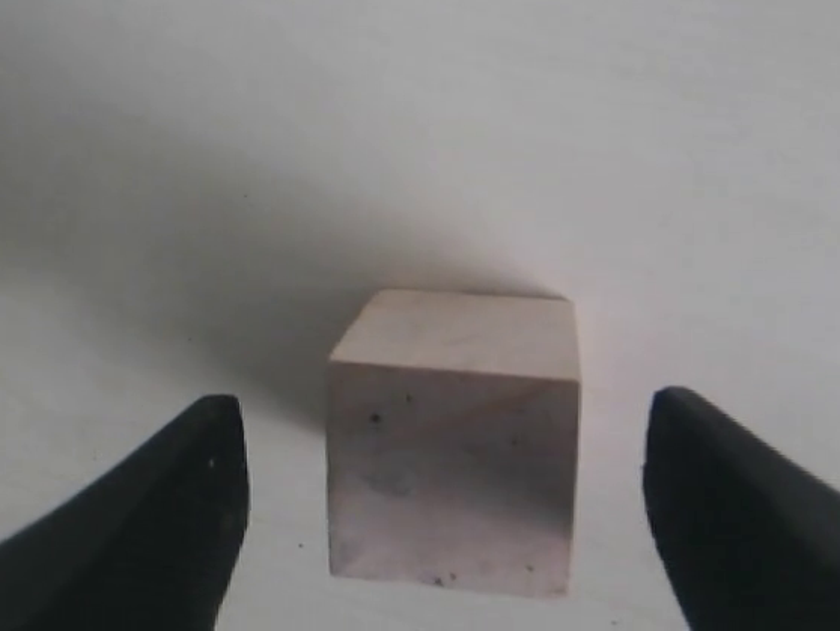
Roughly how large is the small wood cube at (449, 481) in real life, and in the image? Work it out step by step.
True size: about 5.3 cm
Edges: (443, 586), (460, 294)
Size in the image = sqrt((460 - 443)^2 + (586 - 294)^2) = 292 px
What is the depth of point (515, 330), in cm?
13.1
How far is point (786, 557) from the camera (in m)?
0.077
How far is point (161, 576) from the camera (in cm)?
8.8
